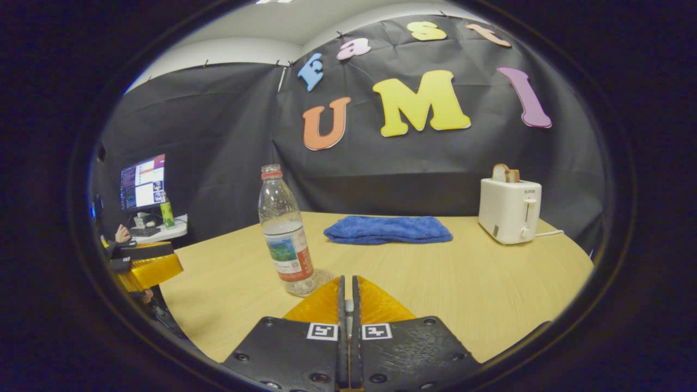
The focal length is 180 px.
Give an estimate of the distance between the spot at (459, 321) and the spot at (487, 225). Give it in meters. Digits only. 0.387
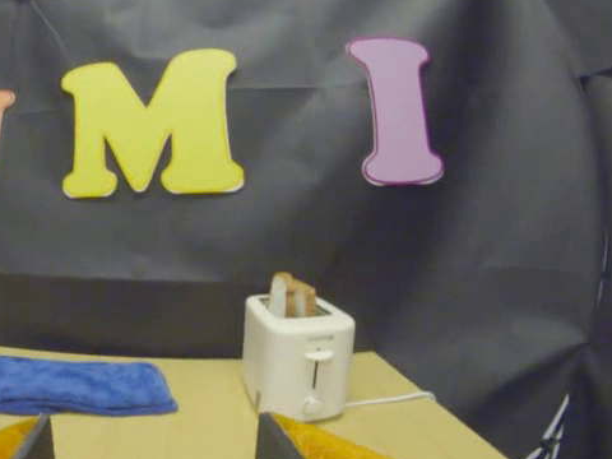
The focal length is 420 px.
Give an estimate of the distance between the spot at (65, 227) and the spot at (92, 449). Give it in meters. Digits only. 0.497
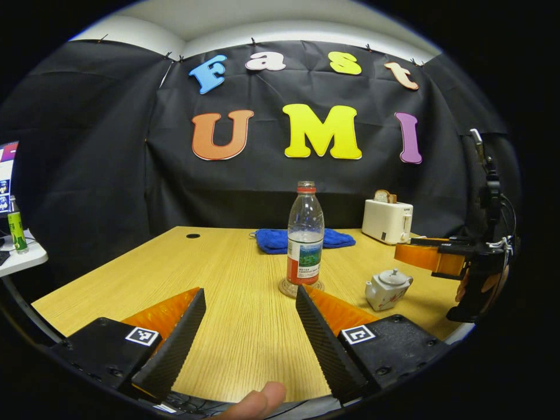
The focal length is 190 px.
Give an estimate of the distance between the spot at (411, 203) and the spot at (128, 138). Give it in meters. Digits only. 1.356
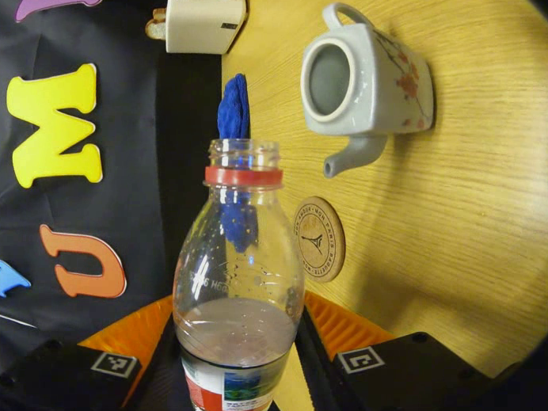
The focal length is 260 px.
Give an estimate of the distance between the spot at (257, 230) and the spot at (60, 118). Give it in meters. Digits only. 0.670
